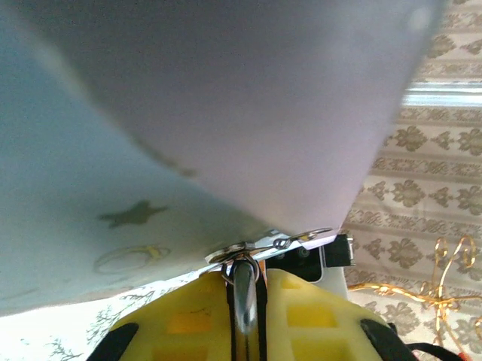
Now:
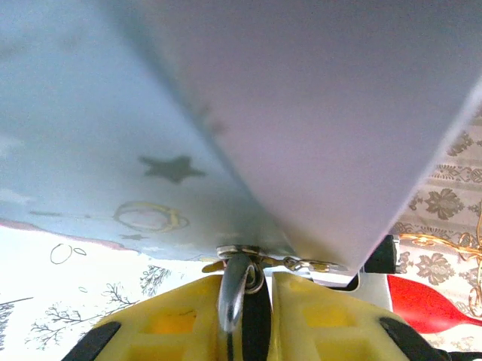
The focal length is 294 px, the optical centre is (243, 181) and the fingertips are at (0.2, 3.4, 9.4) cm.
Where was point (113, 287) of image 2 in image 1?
[56, 339]
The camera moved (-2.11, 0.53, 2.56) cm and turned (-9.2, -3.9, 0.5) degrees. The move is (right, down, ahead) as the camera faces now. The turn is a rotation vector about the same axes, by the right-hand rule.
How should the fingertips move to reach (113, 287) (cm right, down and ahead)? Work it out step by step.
Same point in image 1: (56, 339)
Lens distortion: small
Without the rotation = (56, 339) rotated by (9.2, 3.9, -0.5) degrees = (95, 279)
Shift in x = 95 − 113 = -18 px
Pixels from centre = 95 − 243 = -148 px
Depth = (focal length × move right − pixels from centre × move ahead) / shift = (294 × (-2.11) − (-148) × 2.56) / (-18) = (-620.34 − (-378.88)) / (-18) = -241.46 / (-18) = 13.4 cm
Right of the camera = (x − centre x) × depth / focal length = (113 − 243) × 13.4 / 294 = -5.9 cm
Down from the camera = (y − centre y) × depth / focal length = (287 − 181) × 13.4 / 294 = 4.8 cm
From the fingertips = (right, down, depth) − fingertips = (-5.9, 4.8, 13.4) − (0.2, 3.4, 9.4) = (-6.1, 1.4, 4.0) cm
Is that point where the fingertips would close? no
